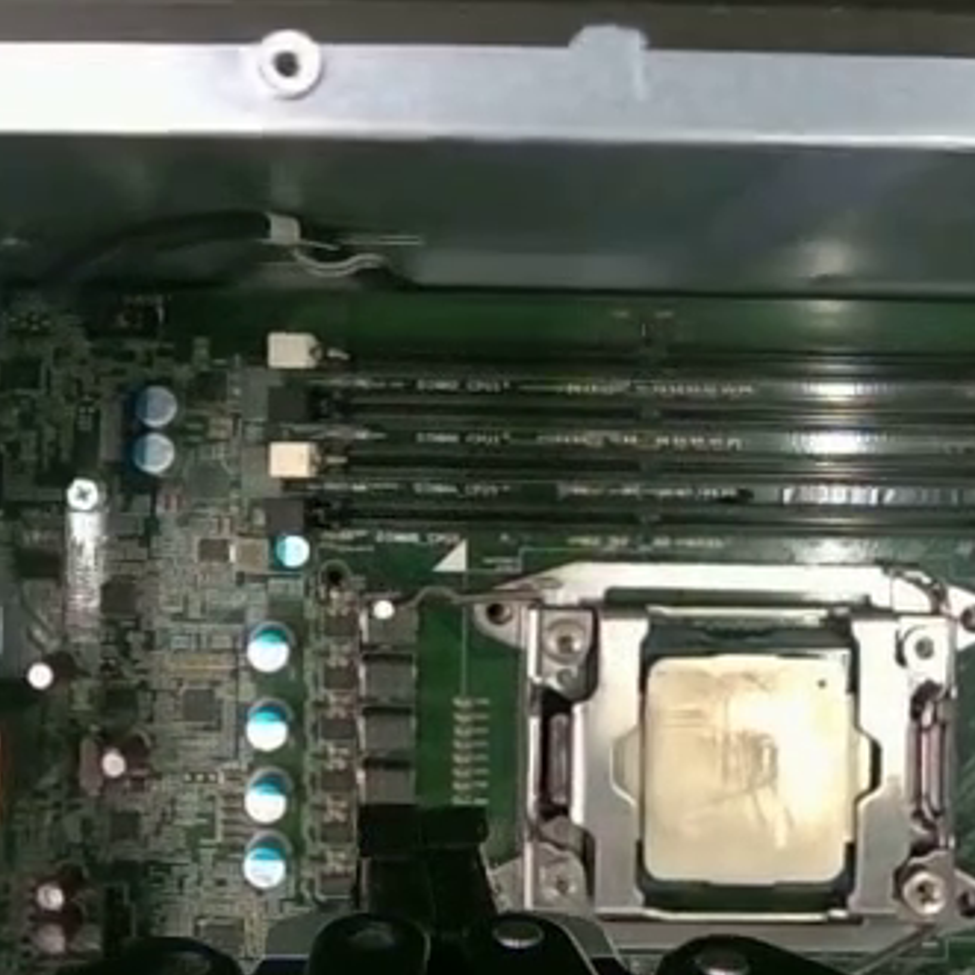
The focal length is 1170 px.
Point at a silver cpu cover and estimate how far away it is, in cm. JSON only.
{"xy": [740, 726], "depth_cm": 22.1}
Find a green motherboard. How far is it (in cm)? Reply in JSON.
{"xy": [248, 514], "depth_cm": 23.1}
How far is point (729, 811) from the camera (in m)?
0.221
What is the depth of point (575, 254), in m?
0.197
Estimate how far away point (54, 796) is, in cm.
23.0
